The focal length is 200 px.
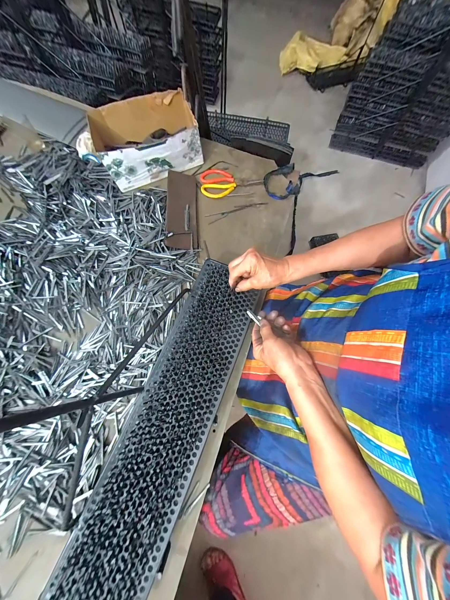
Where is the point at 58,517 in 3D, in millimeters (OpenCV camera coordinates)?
(-306, 398, 365)

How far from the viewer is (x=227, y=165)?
63.8 centimetres

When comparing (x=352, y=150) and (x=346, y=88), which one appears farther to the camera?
(x=346, y=88)

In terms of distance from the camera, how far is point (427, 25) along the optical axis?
30.82 inches

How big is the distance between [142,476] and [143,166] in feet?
2.375

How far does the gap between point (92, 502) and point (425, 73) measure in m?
1.866

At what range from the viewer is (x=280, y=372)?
1.004ft

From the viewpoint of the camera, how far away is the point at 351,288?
1.204 ft

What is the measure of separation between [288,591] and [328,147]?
2210 millimetres

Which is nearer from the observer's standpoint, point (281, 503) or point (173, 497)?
point (173, 497)

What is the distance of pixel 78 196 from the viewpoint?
23.76 inches

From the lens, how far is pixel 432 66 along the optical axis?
0.885m

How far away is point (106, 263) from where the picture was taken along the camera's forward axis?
51.8 cm

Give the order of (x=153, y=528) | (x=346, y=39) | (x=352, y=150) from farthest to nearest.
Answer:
(x=346, y=39), (x=352, y=150), (x=153, y=528)

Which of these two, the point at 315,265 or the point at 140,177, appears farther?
the point at 140,177

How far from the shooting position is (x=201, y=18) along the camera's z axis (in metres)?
1.340

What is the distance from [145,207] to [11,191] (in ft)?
1.407

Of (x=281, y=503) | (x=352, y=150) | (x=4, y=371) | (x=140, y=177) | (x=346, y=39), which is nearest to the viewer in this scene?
(x=281, y=503)

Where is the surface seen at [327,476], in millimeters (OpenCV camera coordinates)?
(130, 223, 252)

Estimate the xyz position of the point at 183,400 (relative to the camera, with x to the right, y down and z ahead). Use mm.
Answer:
(-78, 188, 372)

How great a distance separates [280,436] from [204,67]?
86.41 inches

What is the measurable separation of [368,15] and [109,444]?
8.530 feet

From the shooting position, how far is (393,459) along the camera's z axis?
0.618 feet
